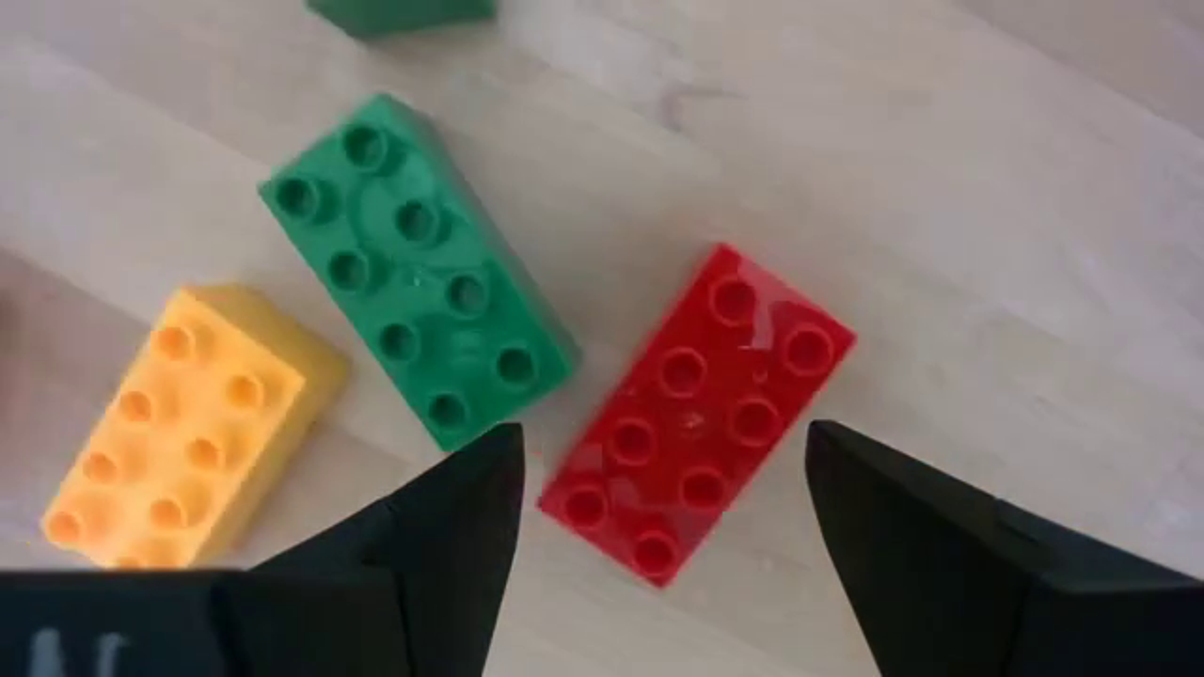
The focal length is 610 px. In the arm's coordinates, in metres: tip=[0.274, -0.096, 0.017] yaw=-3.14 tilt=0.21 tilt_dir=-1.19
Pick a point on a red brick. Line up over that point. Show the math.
Red brick: at (700, 412)
Where the gripper would land: (664, 437)
Error right in the image ~ 0.007 m
Error up in the image ~ 0.005 m
Image right, in the arm's axes = (cos(yaw), sin(yaw)) = (cos(-3.14), sin(-3.14)) = (-1.000, -0.002)
Image up, in the arm's axes = (-sin(yaw), cos(yaw)) = (0.002, -1.000)
Move = error right * image right + error up * image up = 0.007 * (-1.000, -0.002) + 0.005 * (0.002, -1.000) = (-0.007, -0.005) m
Target = tip + move = (0.274, -0.096) + (-0.007, -0.005) = (0.267, -0.101) m
Distance to move = sqrt((-0.007)**2 + (-0.005)**2) = 0.009 m
Lined up before the move (within 0.02 m)? 0.009 < 0.02, so yes
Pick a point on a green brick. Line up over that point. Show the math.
Green brick: at (416, 269)
Where the gripper would land: (664, 437)
Error right in the image ~ -0.046 m
Error up in the image ~ 0.031 m
Image right, in the arm's axes = (cos(yaw), sin(yaw)) = (cos(-3.14), sin(-3.14)) = (-1.000, -0.002)
Image up, in the arm's axes = (-sin(yaw), cos(yaw)) = (0.002, -1.000)
Move = error right * image right + error up * image up = -0.046 * (-1.000, -0.002) + 0.031 * (0.002, -1.000) = (0.046, -0.031) m
Target = tip + move = (0.274, -0.096) + (0.046, -0.031) = (0.320, -0.127) m
Distance to move = sqrt(0.046**2 + (-0.031)**2) = 0.055 m
Lined up before the move (within 0.02 m)? 0.055 >= 0.02, so no
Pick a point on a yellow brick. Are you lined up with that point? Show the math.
Yellow brick: at (187, 425)
Where the gripper would land: (664, 437)
Error right in the image ~ -0.093 m
Error up in the image ~ 0.000 m
Image right, in the arm's axes = (cos(yaw), sin(yaw)) = (cos(-3.14), sin(-3.14)) = (-1.000, -0.002)
Image up, in the arm's axes = (-sin(yaw), cos(yaw)) = (0.002, -1.000)
Move = error right * image right + error up * image up = -0.093 * (-1.000, -0.002) + 0.000 * (0.002, -1.000) = (0.093, 0.000) m
Target = tip + move = (0.274, -0.096) + (0.093, 0.000) = (0.367, -0.096) m
Distance to move = sqrt(0.093**2 + 0.000**2) = 0.093 m
Lined up (within 0.02 m)? 0.093 >= 0.02, so no
